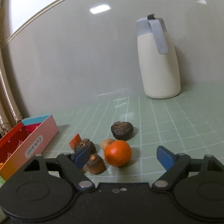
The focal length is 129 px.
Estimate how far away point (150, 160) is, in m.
0.192
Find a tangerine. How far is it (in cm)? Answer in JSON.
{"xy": [117, 152], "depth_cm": 17.8}
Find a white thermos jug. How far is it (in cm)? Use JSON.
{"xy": [158, 60], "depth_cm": 33.7}
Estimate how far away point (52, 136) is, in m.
0.329
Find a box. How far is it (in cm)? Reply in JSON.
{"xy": [23, 143], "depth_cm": 21.4}
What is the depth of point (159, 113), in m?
0.323
